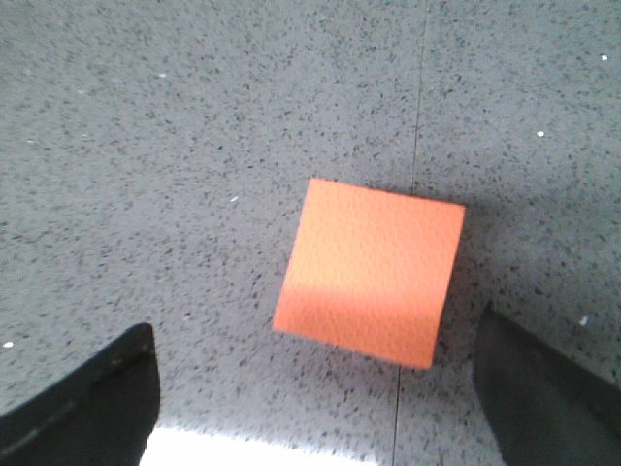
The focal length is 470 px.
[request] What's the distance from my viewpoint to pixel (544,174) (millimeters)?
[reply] 229 millimeters.
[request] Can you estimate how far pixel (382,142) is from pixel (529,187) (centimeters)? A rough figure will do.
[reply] 7 centimeters.
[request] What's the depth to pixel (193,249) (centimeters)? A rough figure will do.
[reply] 25 centimeters.
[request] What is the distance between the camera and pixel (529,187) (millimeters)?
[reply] 228 millimeters.
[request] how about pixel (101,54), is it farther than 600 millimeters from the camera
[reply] Nope.
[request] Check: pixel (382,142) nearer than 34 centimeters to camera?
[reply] Yep.
